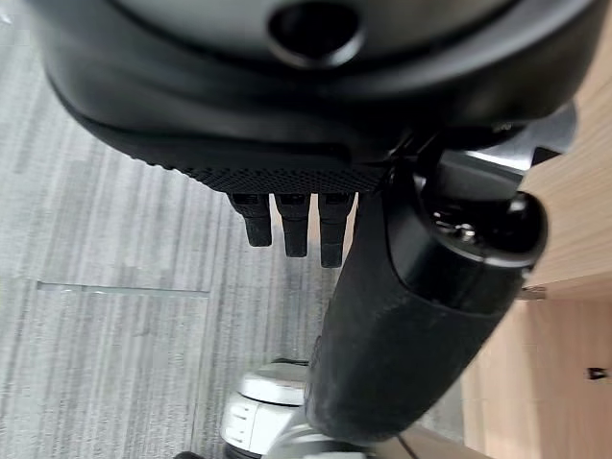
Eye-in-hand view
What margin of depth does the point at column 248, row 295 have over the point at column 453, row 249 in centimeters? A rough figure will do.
51
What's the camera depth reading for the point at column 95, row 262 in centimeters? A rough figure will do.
59
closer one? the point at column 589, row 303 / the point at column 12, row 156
point at column 589, row 303
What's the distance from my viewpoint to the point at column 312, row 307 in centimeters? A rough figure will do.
56
